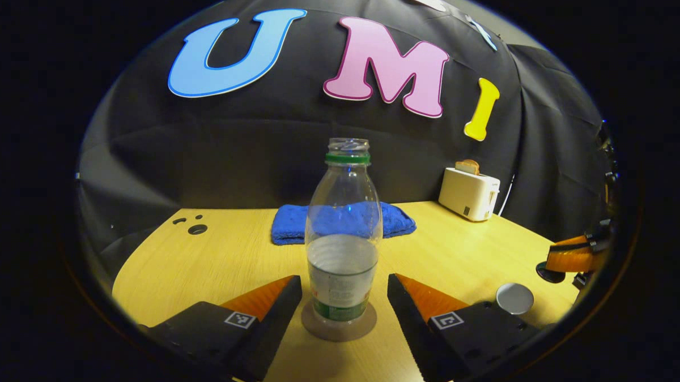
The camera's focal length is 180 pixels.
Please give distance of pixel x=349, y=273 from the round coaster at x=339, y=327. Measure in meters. Roughly 0.104 m in a straight line.
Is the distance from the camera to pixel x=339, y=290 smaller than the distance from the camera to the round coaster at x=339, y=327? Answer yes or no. Yes.
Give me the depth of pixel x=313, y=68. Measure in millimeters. Estimated at 277 mm.
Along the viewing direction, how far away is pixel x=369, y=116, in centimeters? 36.1 cm.
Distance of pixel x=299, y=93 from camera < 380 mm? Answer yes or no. Yes.
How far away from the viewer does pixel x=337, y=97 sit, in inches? The camera is 12.6 in from pixel x=337, y=97.
